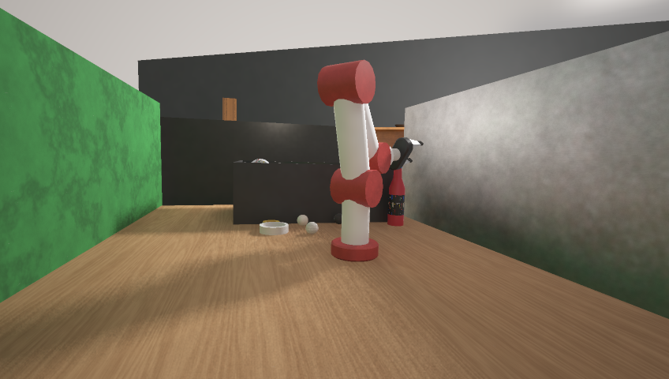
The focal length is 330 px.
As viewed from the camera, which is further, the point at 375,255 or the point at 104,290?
the point at 375,255

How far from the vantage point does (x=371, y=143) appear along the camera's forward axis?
2.939 ft

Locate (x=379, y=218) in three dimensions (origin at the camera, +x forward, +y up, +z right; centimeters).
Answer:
(128.5, -11.2, 17.6)

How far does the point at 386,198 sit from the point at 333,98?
0.624 meters

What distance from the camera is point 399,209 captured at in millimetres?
1216

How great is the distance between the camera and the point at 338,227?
1.178 m

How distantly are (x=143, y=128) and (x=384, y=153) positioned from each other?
3.073ft

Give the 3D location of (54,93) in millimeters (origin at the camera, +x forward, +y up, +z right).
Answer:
(680, 197, -576)

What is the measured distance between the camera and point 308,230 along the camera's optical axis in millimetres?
1039

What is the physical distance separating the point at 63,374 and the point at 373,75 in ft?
2.359

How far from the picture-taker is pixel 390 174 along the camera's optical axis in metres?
1.275

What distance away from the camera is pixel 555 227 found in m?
0.936

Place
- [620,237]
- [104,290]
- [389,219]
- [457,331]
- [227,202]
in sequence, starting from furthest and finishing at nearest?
1. [227,202]
2. [389,219]
3. [620,237]
4. [104,290]
5. [457,331]

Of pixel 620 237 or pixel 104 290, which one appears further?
pixel 620 237

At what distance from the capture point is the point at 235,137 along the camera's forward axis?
66.39 inches

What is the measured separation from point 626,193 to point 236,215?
1.102 metres

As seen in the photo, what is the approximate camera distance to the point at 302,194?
1212 mm
